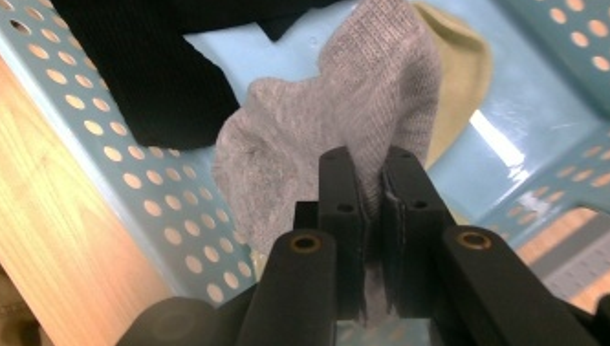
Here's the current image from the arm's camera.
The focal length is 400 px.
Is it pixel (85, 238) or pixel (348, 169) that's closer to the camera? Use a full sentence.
Of pixel (85, 238) and pixel (348, 169), the shallower in depth is pixel (348, 169).
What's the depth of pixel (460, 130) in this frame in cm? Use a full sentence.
As far as I can tell, pixel (460, 130) is 19.7 cm from the camera.
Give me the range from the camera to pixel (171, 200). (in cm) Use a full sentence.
Relative to the camera, pixel (171, 200) sits at a depth of 19.0 cm.
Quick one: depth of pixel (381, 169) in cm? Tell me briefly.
The camera is separated from pixel (381, 169) by 10.3 cm.
